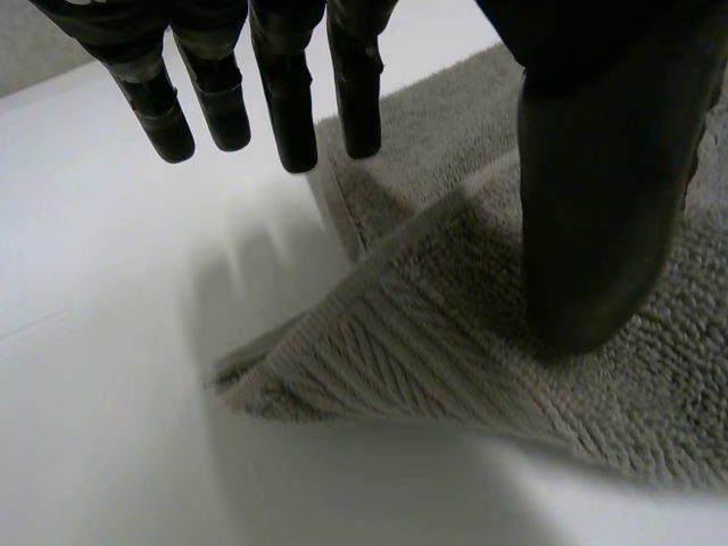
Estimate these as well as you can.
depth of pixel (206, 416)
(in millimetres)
224
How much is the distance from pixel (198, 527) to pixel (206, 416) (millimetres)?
50
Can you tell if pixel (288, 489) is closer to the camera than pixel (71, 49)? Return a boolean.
True
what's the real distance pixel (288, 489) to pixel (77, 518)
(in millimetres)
103
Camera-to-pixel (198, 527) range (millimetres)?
193
